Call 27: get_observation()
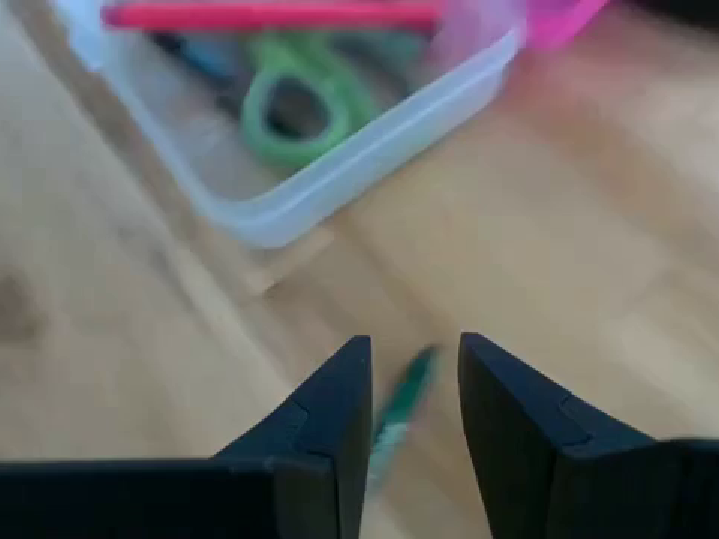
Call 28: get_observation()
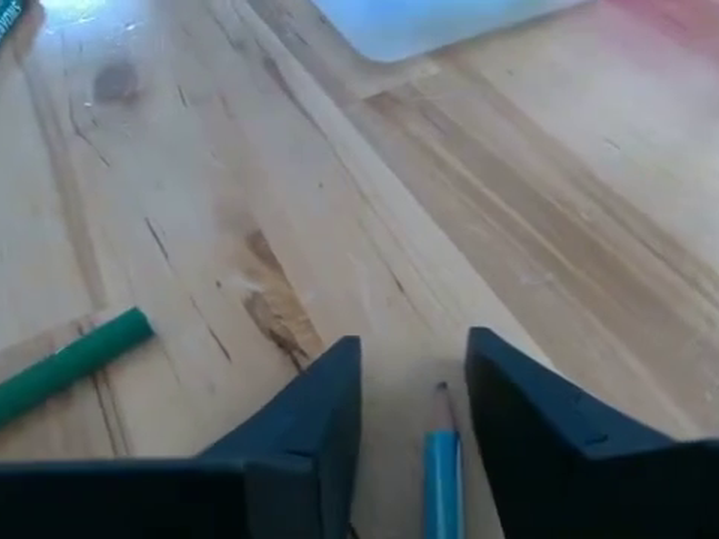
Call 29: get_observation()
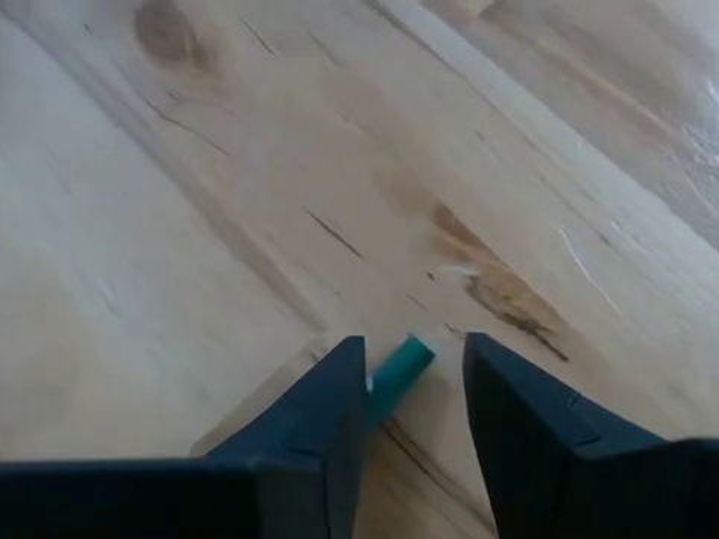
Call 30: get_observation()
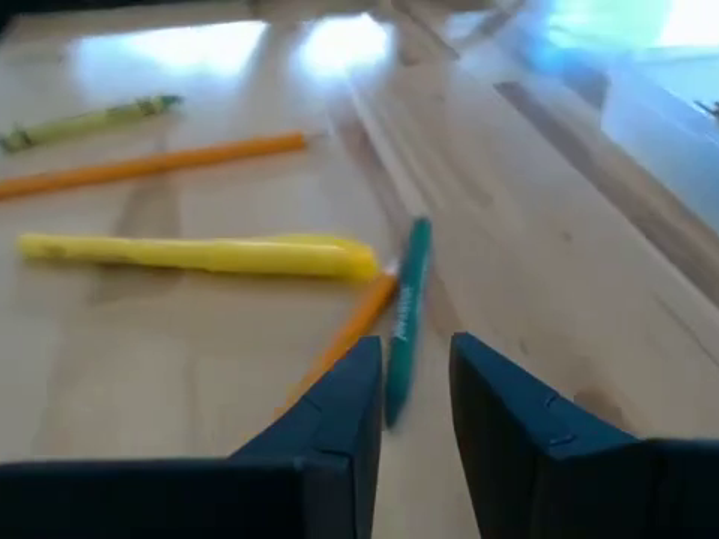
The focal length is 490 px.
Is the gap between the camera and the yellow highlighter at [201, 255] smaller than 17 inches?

Yes

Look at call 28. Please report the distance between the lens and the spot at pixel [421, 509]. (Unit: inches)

Looks like 3.7 inches.

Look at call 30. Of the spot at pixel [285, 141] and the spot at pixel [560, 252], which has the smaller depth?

Looks like the spot at pixel [560, 252].

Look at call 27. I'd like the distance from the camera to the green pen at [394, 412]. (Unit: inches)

Estimated at 6.2 inches.

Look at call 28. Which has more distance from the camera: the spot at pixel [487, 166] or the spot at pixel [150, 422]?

That would be the spot at pixel [487, 166].

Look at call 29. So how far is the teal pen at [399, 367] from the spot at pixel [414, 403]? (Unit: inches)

Straight line: 0.4 inches.

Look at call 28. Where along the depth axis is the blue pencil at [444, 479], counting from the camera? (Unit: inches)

I'd say 3.7 inches.

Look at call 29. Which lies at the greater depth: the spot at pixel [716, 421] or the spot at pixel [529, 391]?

It would be the spot at pixel [716, 421].

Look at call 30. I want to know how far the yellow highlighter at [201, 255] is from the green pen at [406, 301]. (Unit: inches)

Somewhere around 3.1 inches.

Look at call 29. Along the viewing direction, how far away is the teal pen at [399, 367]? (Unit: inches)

Depth: 4.6 inches.

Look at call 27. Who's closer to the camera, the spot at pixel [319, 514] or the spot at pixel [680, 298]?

Closer: the spot at pixel [319, 514]

